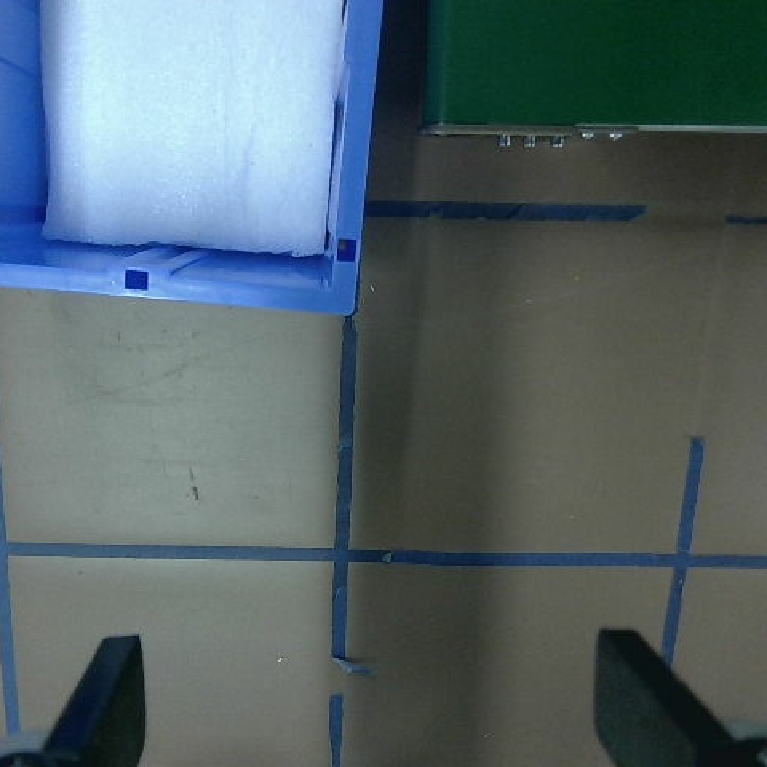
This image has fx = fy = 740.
In which lateral direction, left or right, does the foam sit relative to the gripper?
=> left
Does the TCP fall short of the foam after 0.5 metres along its heading? Return a boolean.
=> false
